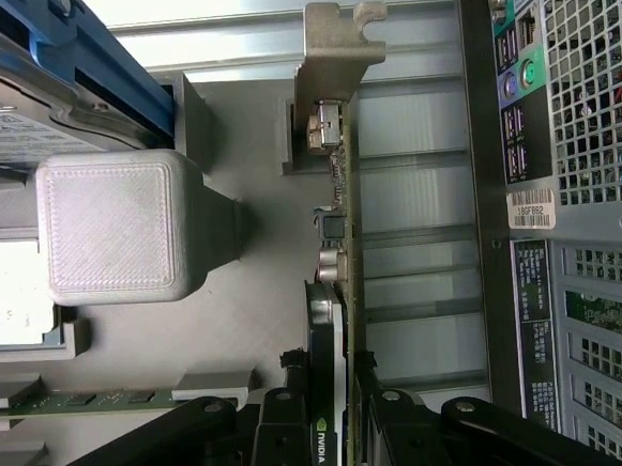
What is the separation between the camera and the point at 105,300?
78mm

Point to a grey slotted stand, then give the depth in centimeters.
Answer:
(288, 136), 17.7 centimeters

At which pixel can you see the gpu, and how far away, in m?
(343,297), 0.152 m

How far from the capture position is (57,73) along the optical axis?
0.09 metres

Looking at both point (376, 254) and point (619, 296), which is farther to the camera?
point (376, 254)

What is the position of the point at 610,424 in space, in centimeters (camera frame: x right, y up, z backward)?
(12.6, -8.1, -17.6)

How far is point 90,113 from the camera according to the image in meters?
0.12

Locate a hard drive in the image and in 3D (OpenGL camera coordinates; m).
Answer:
(19, 136), at (-0.099, 0.033, -0.141)

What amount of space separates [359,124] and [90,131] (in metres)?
0.13

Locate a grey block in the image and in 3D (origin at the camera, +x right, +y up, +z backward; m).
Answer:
[117,227], at (-0.035, 0.001, -0.076)

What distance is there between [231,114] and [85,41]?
0.12 m

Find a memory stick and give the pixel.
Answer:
(74,400)

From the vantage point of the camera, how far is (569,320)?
0.20 meters

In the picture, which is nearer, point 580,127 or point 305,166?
point 580,127

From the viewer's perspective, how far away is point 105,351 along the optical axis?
0.21 m

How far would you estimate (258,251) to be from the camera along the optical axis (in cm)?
21.7

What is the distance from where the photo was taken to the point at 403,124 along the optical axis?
222 mm

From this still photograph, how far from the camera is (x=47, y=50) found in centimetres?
8.8

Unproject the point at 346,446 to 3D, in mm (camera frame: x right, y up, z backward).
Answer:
(12, -72, -140)

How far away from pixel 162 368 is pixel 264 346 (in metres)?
0.05

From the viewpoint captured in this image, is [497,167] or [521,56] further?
[497,167]

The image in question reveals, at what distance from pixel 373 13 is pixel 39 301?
0.20 meters
